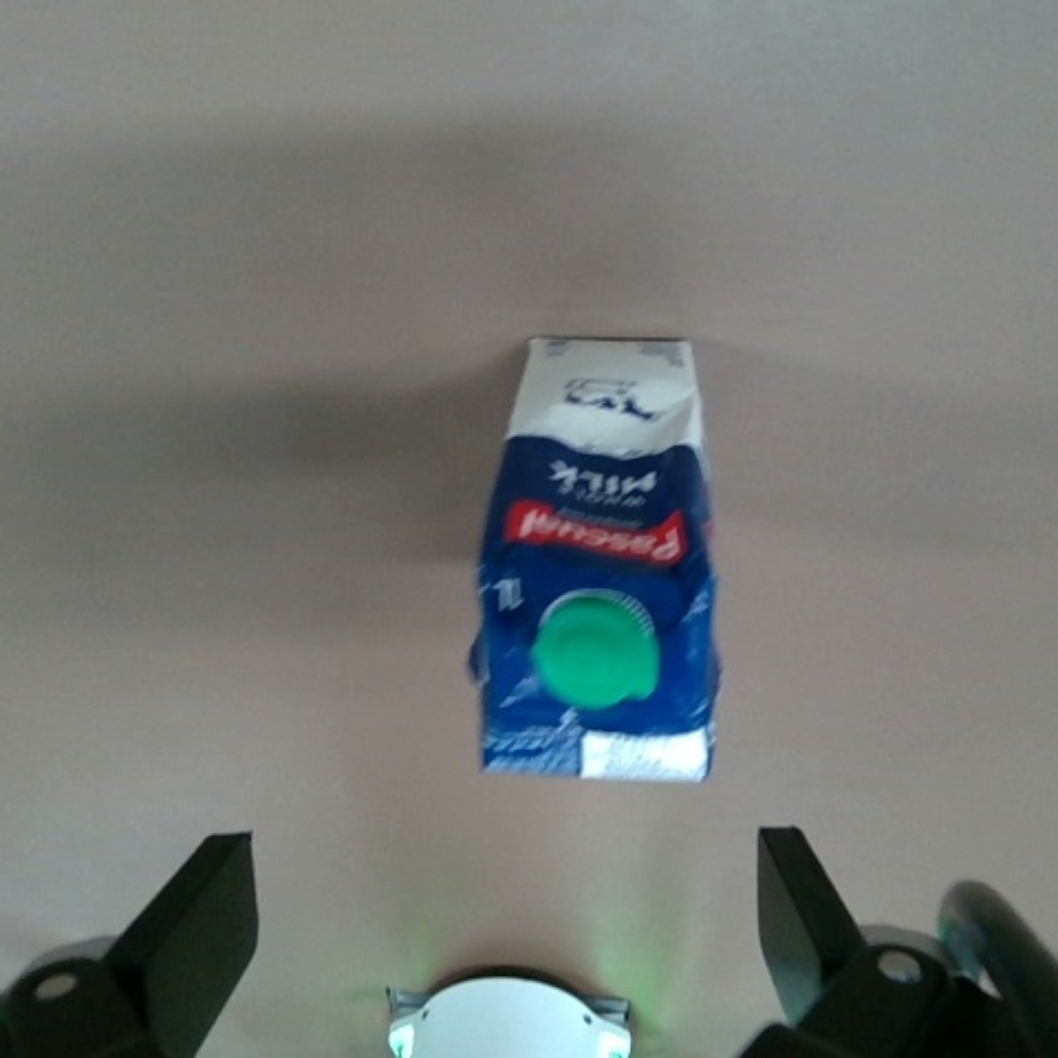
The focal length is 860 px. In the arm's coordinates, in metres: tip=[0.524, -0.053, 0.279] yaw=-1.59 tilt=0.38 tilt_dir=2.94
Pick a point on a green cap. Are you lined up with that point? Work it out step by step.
Green cap: pixel (594, 649)
Where the gripper would land: (542, 593)
Error right in the picture: about 0.015 m
Error up in the picture: about -0.011 m
Picture right, in the arm's axes = (cos(yaw), sin(yaw)) = (cos(-1.59), sin(-1.59)) = (-0.019, -1.000)
Picture up, in the arm's axes = (-sin(yaw), cos(yaw)) = (1.000, -0.019)
Move = error right * picture right + error up * picture up = 0.015 * (-0.019, -1.000) + (-0.011) * (1.000, -0.019) = (-0.011, -0.015) m
Target = tip + move = (0.524, -0.053) + (-0.011, -0.015) = (0.513, -0.068) m
Distance to move = sqrt((-0.011)^2 + (-0.015)^2) = 0.019 m
Lined up (within 0.02 m)? 0.019 < 0.02, so yes
